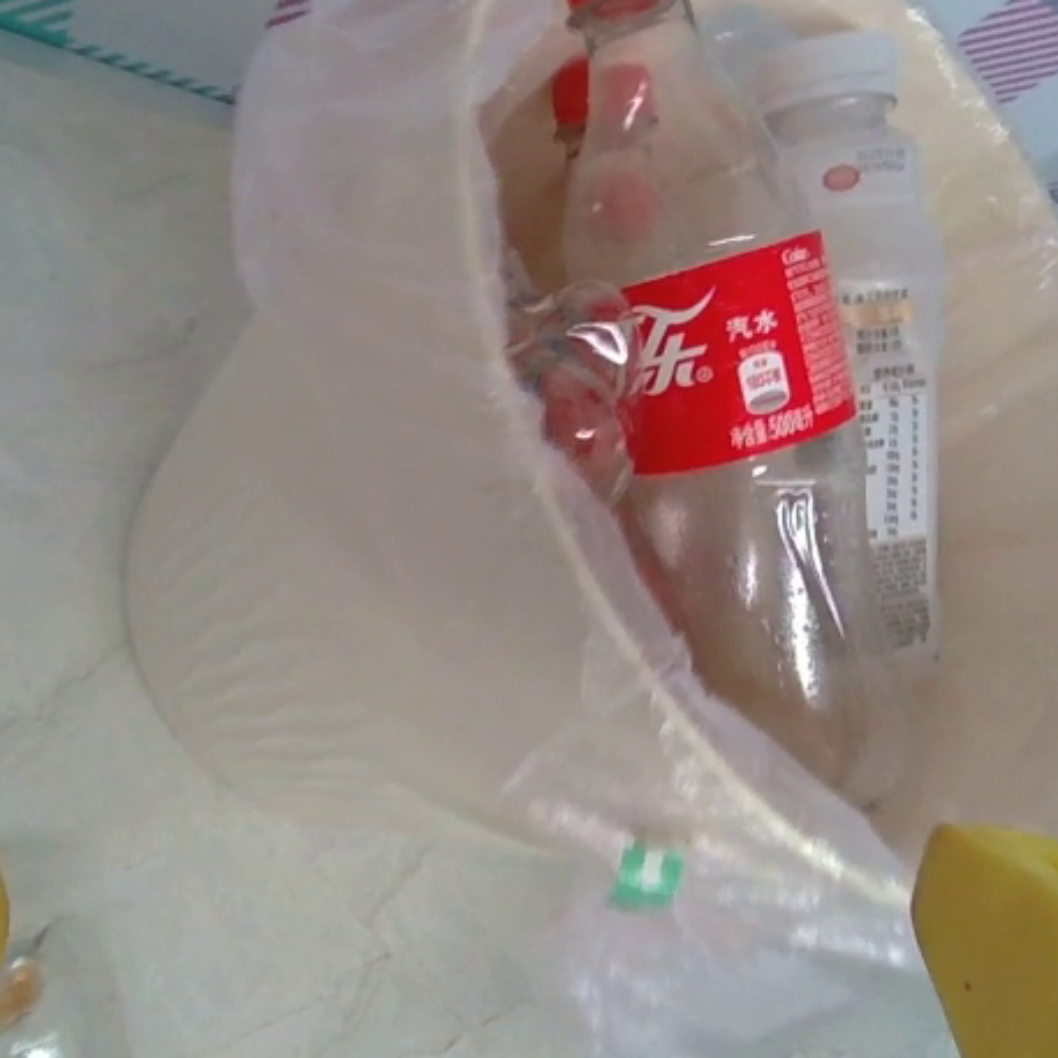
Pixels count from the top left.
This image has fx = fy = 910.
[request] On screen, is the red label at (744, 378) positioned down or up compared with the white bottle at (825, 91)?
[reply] Down
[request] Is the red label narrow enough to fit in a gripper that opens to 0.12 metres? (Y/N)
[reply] Y
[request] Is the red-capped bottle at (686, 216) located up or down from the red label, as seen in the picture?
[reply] Up
